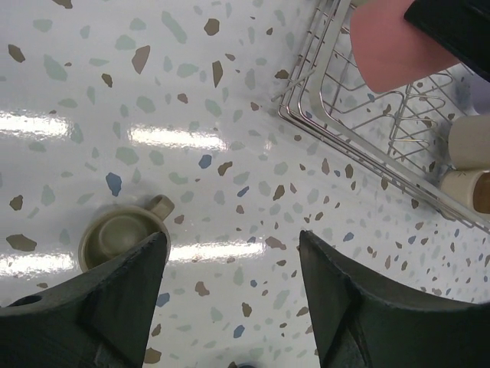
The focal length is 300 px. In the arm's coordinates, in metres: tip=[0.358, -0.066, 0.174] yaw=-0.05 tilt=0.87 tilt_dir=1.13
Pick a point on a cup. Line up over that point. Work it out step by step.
Cup: pixel (119, 229)
Where the gripper would land: (170, 202)
Offset right in the picture ≈ -0.047 m
Offset up in the picture ≈ -0.022 m
Picture right, in the arm's axes = (cos(yaw), sin(yaw)) = (cos(-0.05), sin(-0.05)) = (0.999, -0.050)
Picture up, in the arm's axes = (-sin(yaw), cos(yaw)) = (0.050, 0.999)
Move = offset right · picture right + offset up · picture up = -0.047 · (0.999, -0.050) + (-0.022) · (0.050, 0.999) = (-0.048, -0.020) m
Goal = tip + move = (0.358, -0.066) + (-0.048, -0.020) = (0.310, -0.086) m
Distance to move = √((-0.048)² + (-0.020)²) = 0.052 m
Lined up already (within 0.02 m)? 0.052 ≥ 0.02, so no
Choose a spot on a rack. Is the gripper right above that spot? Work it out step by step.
Rack: pixel (393, 132)
Where the gripper would land: (170, 202)
Offset right in the picture ≈ 0.315 m
Offset up in the picture ≈ 0.089 m
Picture right, in the arm's axes = (cos(yaw), sin(yaw)) = (cos(-0.05), sin(-0.05)) = (0.999, -0.050)
Picture up, in the arm's axes = (-sin(yaw), cos(yaw)) = (0.050, 0.999)
Move = offset right · picture right + offset up · picture up = 0.315 · (0.999, -0.050) + 0.089 · (0.050, 0.999) = (0.319, 0.073) m
Goal = tip + move = (0.358, -0.066) + (0.319, 0.073) = (0.677, 0.007) m
Distance to move = √(0.319² + 0.073²) = 0.327 m
Lined up (within 0.02 m)? 0.327 ≥ 0.02, so no
